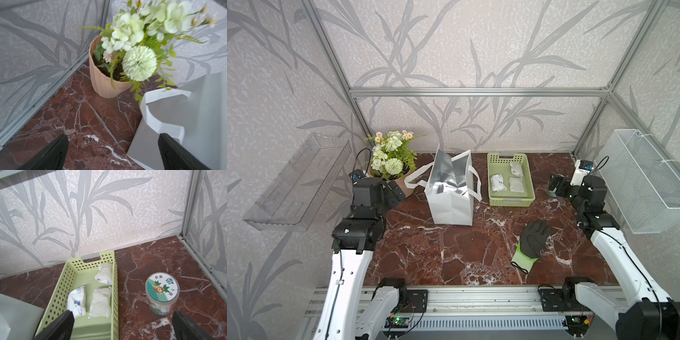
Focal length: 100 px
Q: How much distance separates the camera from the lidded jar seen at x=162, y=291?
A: 0.256 metres
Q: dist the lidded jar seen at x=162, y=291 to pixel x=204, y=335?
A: 0.211 metres
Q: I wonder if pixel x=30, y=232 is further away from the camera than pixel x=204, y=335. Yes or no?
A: Yes
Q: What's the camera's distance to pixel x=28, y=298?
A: 0.507 metres
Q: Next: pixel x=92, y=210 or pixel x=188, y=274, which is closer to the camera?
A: Pixel x=188, y=274
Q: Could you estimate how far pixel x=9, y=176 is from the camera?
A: 0.357 metres
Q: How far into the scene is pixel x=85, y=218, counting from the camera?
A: 0.487 metres
